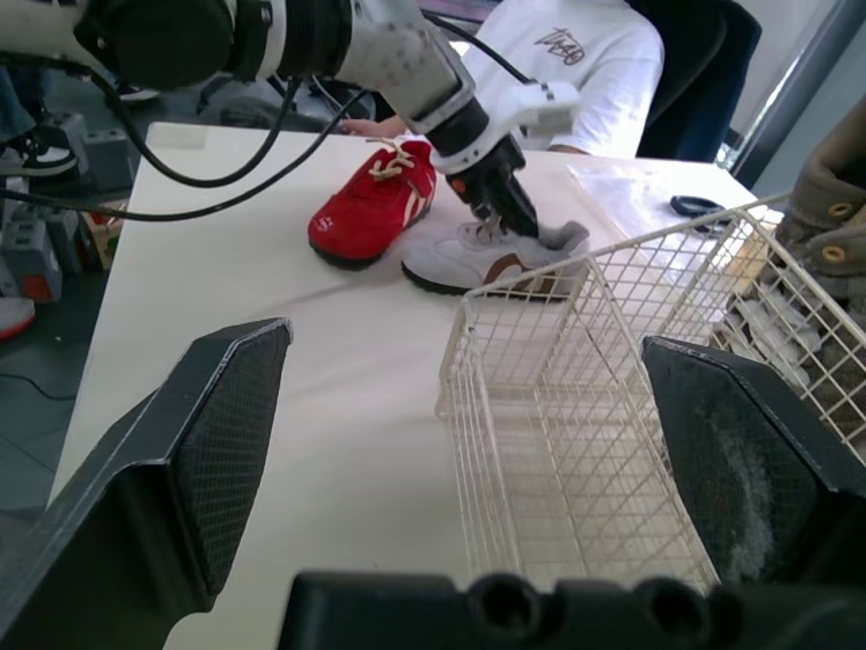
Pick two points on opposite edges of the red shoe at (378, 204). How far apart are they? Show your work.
True size ~ 6.6 cm
Edges: (351, 178), (404, 229)
Size in pixels = sqrt((404 - 351)**2 + (229 - 178)**2) = 74 px
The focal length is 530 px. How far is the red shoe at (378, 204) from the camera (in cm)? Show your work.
Distance = focal length * true size / size in pixels = 530 * 6.6 / 74 = 47.3 cm
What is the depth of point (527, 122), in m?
0.395
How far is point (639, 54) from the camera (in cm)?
83.5
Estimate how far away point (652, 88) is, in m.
0.863
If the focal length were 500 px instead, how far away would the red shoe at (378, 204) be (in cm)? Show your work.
Distance = focal length * true size / size in pixels = 500 * 6.6 / 74 = 44.6 cm
